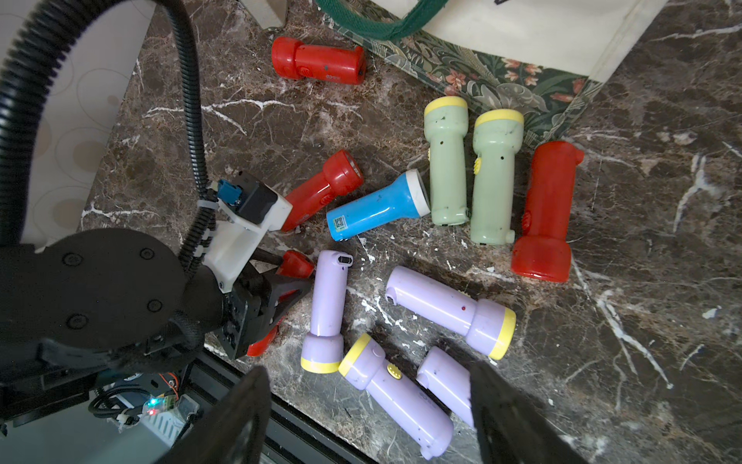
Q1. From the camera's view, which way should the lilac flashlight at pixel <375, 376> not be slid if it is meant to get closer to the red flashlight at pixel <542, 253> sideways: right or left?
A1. Left

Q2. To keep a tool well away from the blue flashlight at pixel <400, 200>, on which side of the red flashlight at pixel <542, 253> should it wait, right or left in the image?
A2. Right

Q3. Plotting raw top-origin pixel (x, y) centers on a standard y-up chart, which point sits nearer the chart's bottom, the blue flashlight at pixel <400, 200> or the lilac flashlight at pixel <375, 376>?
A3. The blue flashlight

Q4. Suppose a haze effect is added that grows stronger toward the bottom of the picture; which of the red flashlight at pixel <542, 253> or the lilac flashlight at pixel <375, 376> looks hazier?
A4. The lilac flashlight

